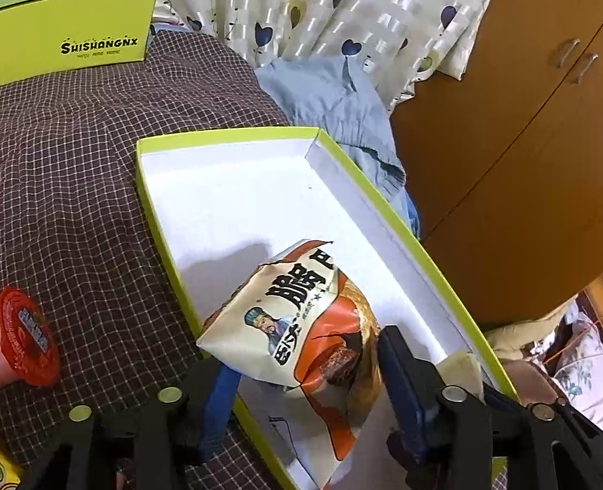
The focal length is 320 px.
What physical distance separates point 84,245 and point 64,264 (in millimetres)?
18

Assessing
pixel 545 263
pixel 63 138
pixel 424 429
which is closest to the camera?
pixel 424 429

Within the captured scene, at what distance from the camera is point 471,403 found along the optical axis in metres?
0.068

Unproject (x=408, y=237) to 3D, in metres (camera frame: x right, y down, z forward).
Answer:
(0.075, -0.005, 0.213)

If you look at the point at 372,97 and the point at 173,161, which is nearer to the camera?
the point at 173,161

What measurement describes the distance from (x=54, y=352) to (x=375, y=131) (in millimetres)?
537

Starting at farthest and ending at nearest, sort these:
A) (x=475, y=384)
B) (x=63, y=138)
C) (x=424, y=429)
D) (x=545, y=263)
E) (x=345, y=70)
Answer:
1. (x=545, y=263)
2. (x=345, y=70)
3. (x=63, y=138)
4. (x=475, y=384)
5. (x=424, y=429)

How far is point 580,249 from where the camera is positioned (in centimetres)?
54.5

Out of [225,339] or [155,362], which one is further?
[155,362]

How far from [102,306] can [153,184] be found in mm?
87

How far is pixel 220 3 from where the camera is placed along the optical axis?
1.396 feet

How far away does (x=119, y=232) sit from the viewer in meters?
0.166

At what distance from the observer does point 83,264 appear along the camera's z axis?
0.145 m

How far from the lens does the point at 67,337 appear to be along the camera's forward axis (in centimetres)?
12.1

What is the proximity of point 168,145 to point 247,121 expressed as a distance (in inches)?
4.44

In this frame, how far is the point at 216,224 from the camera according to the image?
0.192m

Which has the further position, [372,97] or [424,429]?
[372,97]

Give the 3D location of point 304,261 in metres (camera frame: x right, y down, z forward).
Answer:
(0.001, 0.006, 0.122)

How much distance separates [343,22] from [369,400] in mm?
688

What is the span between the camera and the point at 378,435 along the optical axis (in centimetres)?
14.8

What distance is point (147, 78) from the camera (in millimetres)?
259

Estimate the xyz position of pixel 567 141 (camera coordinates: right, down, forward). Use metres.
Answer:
(0.609, -0.243, 0.507)

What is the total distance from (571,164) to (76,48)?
916mm
